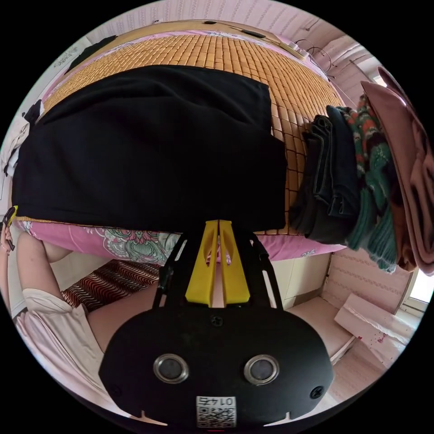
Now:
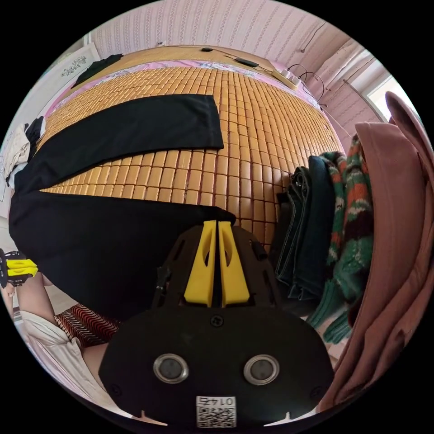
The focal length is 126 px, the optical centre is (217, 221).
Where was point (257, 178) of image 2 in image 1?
[285, 118]
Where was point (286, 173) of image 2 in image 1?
[306, 120]
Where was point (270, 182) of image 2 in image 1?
[295, 123]
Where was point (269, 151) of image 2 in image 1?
[290, 101]
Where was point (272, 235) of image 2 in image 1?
[303, 165]
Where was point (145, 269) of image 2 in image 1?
[185, 189]
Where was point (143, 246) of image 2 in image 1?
[184, 164]
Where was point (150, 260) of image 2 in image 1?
[191, 178]
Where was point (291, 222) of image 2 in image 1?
[321, 149]
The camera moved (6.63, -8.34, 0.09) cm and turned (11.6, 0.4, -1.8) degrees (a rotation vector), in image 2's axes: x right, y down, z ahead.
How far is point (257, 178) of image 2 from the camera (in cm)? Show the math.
Match in image 1: (285, 118)
Lens distortion: too large to triangulate
Depth by eye: about 22.3 cm
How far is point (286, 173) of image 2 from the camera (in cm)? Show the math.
Match in image 1: (306, 120)
Lens distortion: too large to triangulate
Depth by eye: about 23.7 cm
